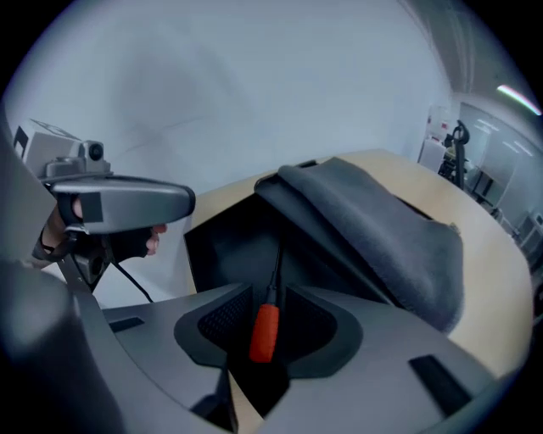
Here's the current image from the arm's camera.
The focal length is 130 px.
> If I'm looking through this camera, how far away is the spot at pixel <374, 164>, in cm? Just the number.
41.4
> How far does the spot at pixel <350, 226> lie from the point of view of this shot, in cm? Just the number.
11.1
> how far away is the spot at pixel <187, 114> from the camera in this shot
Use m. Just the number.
0.256
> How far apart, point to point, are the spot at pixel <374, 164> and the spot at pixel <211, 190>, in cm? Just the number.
63.5
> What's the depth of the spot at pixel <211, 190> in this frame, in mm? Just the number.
411
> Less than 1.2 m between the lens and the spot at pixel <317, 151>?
Yes
